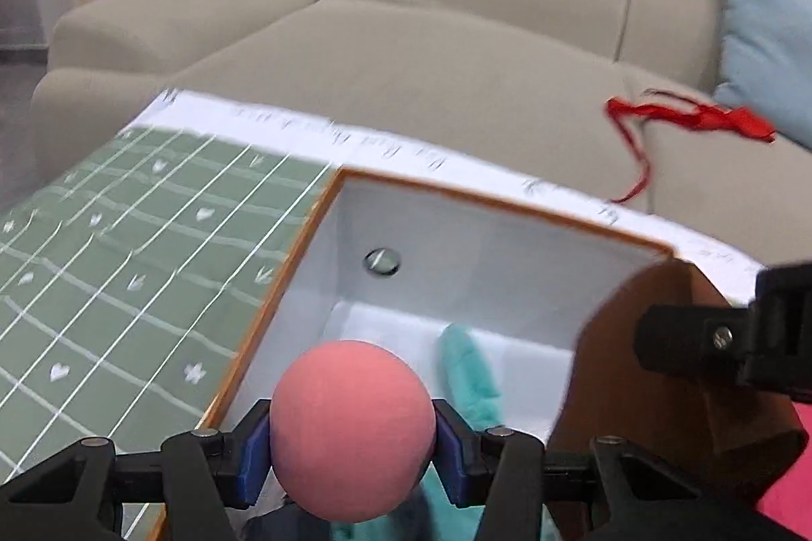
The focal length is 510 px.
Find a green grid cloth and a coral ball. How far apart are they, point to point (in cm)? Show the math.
Green grid cloth: at (106, 306), depth ≈ 34.5 cm
Coral ball: at (353, 418), depth ≈ 11.2 cm
Offset in the image plane ≈ 18.7 cm
Depth offset = 34.5 - 11.2 = 23.3 cm
Distance = √(offset in the image plane² + depth offset²) = √(18.7² + 23.3²) = 29.9 cm
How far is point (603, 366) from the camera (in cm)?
13.6
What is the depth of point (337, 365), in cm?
12.0
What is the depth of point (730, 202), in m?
0.526
